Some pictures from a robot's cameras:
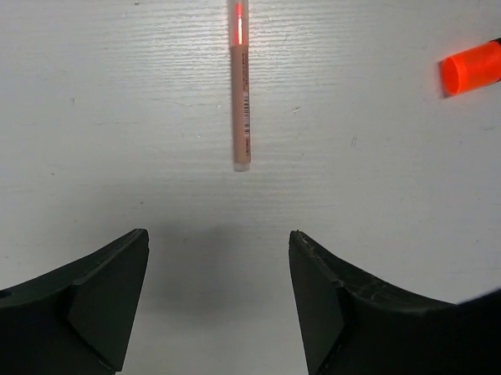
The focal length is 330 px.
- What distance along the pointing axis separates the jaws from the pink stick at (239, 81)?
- 4.5 in.
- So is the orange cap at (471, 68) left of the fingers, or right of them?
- Right.
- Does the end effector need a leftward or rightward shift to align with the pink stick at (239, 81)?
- Right.
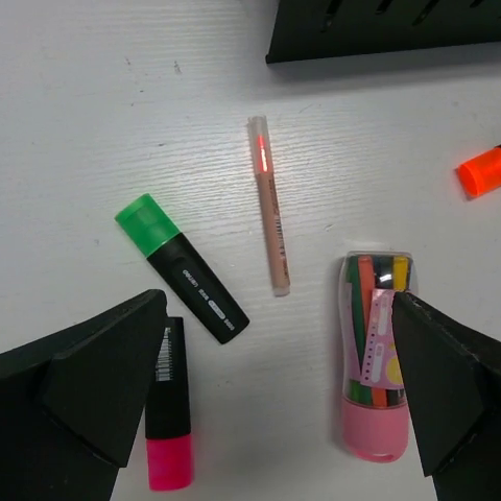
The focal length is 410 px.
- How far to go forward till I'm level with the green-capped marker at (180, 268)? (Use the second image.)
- 2.8 in.
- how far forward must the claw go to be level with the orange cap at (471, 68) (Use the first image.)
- 4.9 in.
